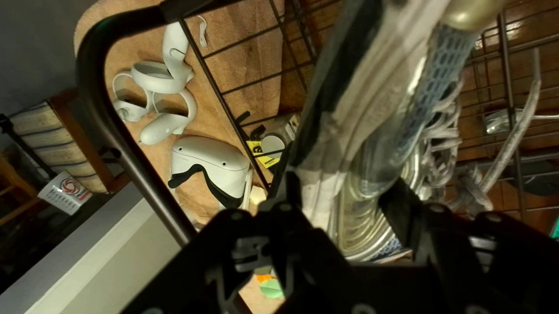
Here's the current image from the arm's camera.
**Question:** Please estimate how far point (9, 299) lies from the sneaker at (362, 114).
[A] 4030 millimeters
[B] 1881 millimeters
[C] 878 millimeters
**Answer:** [B] 1881 millimeters

**Question:** What is the true 3D distance from the white headset at (212, 162) to point (541, 187)?
[A] 559 millimeters
[B] 283 millimeters
**Answer:** [A] 559 millimeters

**Question:** I want to know how far the sneaker at (362, 114) is from the camera.
[A] 77 millimeters
[B] 130 millimeters
[C] 46 millimeters
[D] 27 millimeters
**Answer:** [B] 130 millimeters

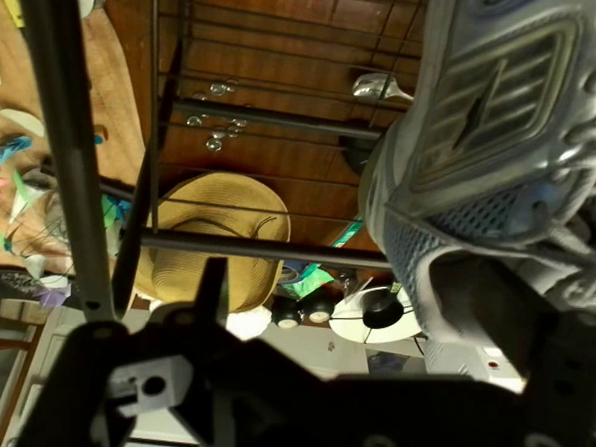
**Question:** Please estimate how far point (117, 269) lies from the straw hat at (226, 198).
[A] 758 millimeters
[B] 399 millimeters
[C] 1439 millimeters
**Answer:** [B] 399 millimeters

**Question:** What is the true 3D distance from point (161, 81) to point (194, 221)?
[A] 51 millimeters
[B] 108 millimeters
[C] 24 millimeters
[D] 230 millimeters
**Answer:** [D] 230 millimeters

**Question:** I want to know how far the straw hat at (226, 198) is from the camera.
[A] 1476 millimeters
[B] 312 millimeters
[C] 679 millimeters
**Answer:** [C] 679 millimeters

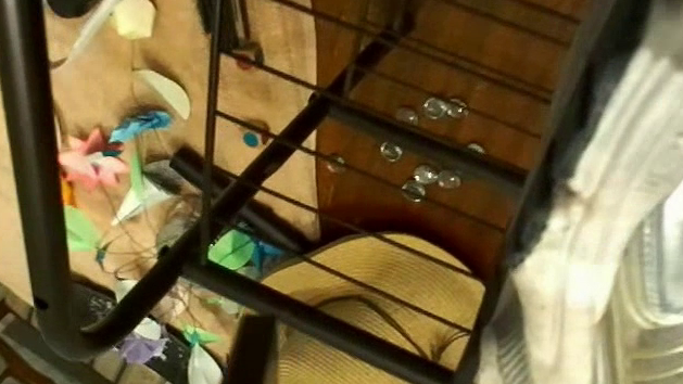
**Question:** Please estimate how far point (210, 324) lies from point (485, 51).
[A] 460 millimeters
[B] 129 millimeters
[C] 868 millimeters
[D] 244 millimeters
**Answer:** [A] 460 millimeters

**Question:** What is the true 3D distance from point (346, 365) to point (231, 296)?
[A] 197 millimeters
[B] 710 millimeters
[C] 374 millimeters
[D] 103 millimeters
**Answer:** [C] 374 millimeters

**Question:** I want to know how far point (210, 324) is from the camera.
[A] 1778 millimeters
[B] 452 millimeters
[C] 896 millimeters
**Answer:** [C] 896 millimeters

